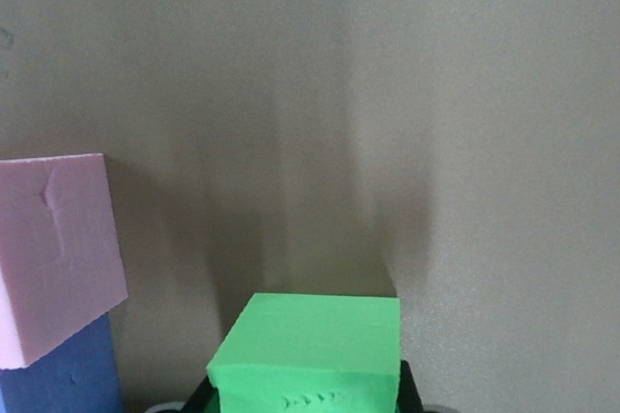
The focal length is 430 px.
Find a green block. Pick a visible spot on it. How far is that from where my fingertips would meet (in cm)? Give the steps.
Where the fingertips would meet: at (311, 397), depth: about 16.4 cm
Green block: at (304, 371), depth: about 12.7 cm
Forward = object depth - fingertip depth = 12.7 - 16.4 = -3.7 cm
Right of the fingertips: about 0.0 cm
Down from the fingertips: about -2.2 cm
Total distance = sqrt(forward^2 + right^2 + down^2) = sqrt((-3.7)^2 + 0.0^2 + (-2.2)^2) = 4.3 cm
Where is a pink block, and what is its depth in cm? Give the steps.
Position in the image: (51, 274)
Edges: (52, 158), (52, 348)
Span in pixels = 348 - 158 = 190 px
Physical span: about 6.4 cm
Distance from the camera = focal length * physical span / span in pixels = 430 * 6.4 / 190 = 14.5 cm
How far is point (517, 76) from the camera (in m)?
0.16
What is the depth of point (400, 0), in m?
0.16
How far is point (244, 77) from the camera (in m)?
0.17
